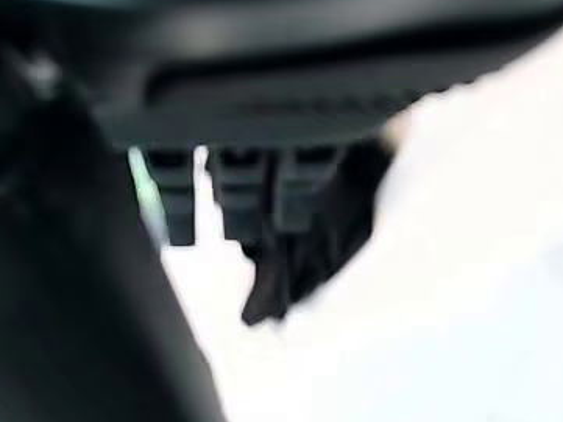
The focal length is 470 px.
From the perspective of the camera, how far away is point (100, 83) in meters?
0.065

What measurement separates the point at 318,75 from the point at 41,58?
3.7cm

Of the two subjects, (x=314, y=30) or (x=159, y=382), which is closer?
(x=314, y=30)

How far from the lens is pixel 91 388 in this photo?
7.6 centimetres

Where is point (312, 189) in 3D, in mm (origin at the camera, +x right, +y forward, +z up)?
(8, 125, 6)

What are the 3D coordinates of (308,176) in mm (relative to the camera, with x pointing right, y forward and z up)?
(6, 118, 8)

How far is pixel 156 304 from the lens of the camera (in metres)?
0.081

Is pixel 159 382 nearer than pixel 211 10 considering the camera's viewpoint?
No

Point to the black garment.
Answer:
[323, 231]

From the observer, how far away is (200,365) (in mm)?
93

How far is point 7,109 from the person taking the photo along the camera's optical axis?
62 mm

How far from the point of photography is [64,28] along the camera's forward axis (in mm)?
58

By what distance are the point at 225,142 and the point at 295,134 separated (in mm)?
12

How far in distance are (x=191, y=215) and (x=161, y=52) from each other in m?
0.080

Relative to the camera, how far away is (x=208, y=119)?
0.074 meters

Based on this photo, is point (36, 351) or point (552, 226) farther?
point (552, 226)

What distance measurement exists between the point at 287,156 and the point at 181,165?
1.06 inches

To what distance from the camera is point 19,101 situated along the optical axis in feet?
0.206
